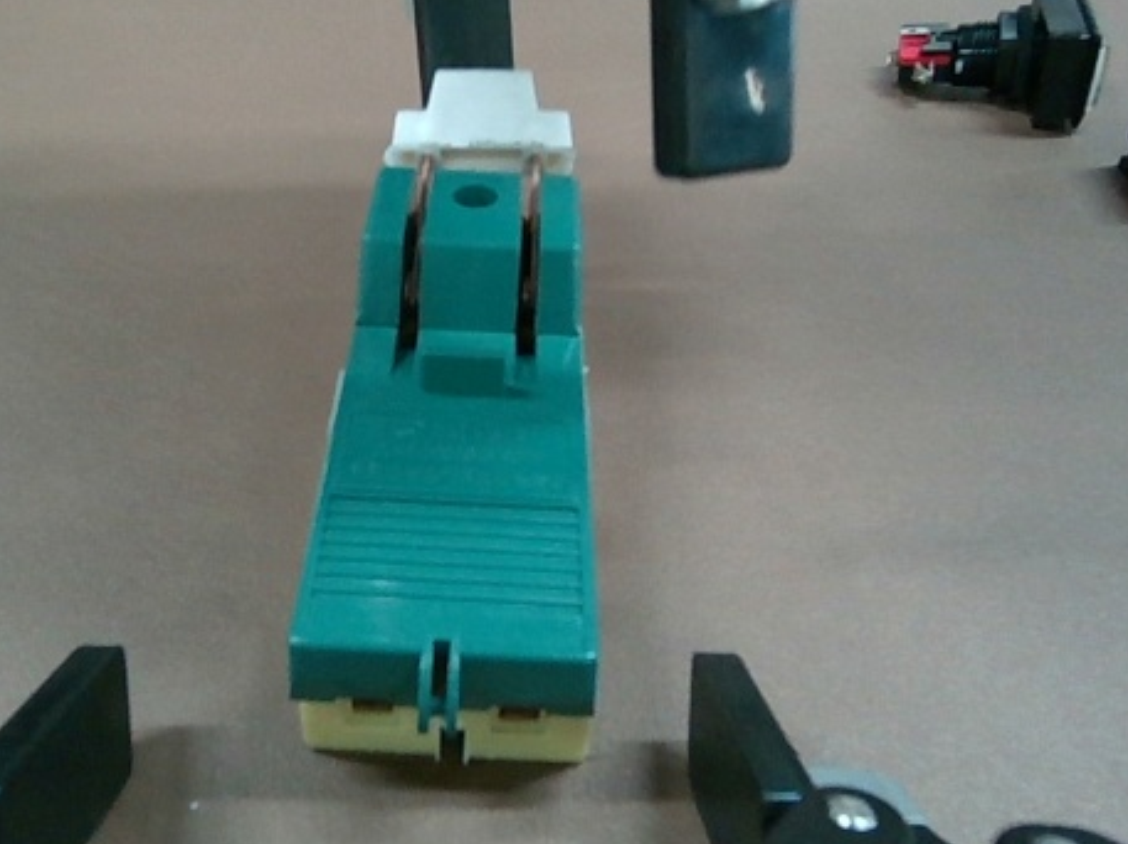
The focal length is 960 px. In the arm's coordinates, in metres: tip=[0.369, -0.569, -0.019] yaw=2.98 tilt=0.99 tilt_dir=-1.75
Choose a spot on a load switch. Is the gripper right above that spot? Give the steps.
Load switch: pixel (452, 487)
Where the gripper would land: (411, 707)
Gap right in the image ≈ 0.008 m
Gap up in the image ≈ 0.015 m
Image right, in the arm's axes = (cos(yaw), sin(yaw)) = (cos(2.98), sin(2.98)) = (-0.987, 0.161)
Image up, in the arm's axes = (-sin(yaw), cos(yaw)) = (-0.161, -0.987)
Move = gap right · image right + gap up · image up = 0.008 · (-0.987, 0.161) + 0.015 · (-0.161, -0.987) = (-0.010, -0.014) m
New position = tip + move = (0.369, -0.569) + (-0.010, -0.014) = (0.359, -0.583) m
Length of the move = √((-0.010)² + (-0.014)²) = 0.017 m
Lined up (within 0.02 m)? 0.017 < 0.02, so yes
